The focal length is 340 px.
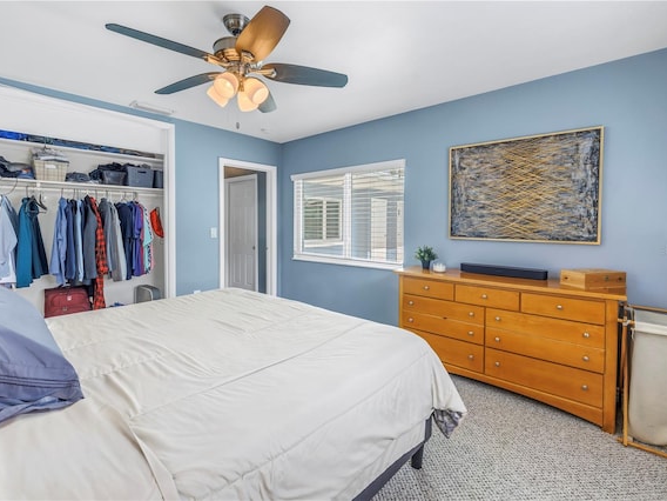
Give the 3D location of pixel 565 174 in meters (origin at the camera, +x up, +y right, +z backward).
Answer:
(0.58, 1.78, -2.69)

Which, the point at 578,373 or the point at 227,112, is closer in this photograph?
the point at 578,373

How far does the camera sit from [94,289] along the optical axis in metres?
3.29

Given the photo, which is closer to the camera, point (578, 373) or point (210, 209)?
point (578, 373)

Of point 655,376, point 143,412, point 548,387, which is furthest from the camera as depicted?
point 548,387

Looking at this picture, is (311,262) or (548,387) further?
(311,262)

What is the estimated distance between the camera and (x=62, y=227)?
3028mm

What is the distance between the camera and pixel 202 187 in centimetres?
404

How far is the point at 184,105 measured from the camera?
11.1ft

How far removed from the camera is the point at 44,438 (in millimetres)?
842

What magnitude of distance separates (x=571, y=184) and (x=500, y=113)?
854 mm

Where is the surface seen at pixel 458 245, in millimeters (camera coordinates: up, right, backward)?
(50, 1192, -3314)

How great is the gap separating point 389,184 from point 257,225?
236cm

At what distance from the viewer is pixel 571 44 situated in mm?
2285

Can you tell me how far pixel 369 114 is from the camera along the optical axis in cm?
371

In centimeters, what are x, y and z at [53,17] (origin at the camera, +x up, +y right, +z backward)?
(138, -166, -200)

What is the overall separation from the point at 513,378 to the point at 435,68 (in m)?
2.40

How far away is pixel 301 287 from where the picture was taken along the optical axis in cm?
480

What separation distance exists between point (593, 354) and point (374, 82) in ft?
8.34

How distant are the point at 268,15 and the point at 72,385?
5.24 feet

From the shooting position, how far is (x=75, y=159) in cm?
334

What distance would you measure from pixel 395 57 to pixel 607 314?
2199 millimetres

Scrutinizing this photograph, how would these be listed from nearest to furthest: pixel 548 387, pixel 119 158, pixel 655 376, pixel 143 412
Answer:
pixel 143 412 < pixel 655 376 < pixel 548 387 < pixel 119 158
